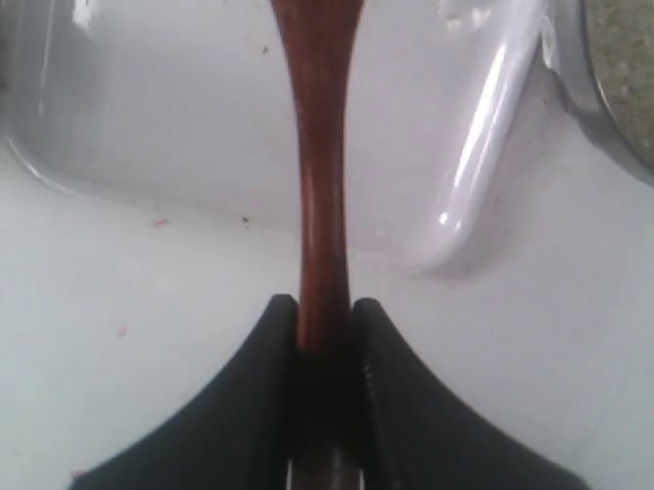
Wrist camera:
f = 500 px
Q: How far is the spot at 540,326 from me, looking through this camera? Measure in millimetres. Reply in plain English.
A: From the viewpoint of this photo, the spot at 540,326 is 245 mm away.
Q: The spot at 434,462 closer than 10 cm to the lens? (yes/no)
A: yes
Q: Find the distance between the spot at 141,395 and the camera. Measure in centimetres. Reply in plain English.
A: The spot at 141,395 is at a depth of 23.9 cm.
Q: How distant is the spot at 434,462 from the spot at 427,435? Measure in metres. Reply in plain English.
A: The straight-line distance between the spot at 427,435 and the spot at 434,462 is 0.006 m.
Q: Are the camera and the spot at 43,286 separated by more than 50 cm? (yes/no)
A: no
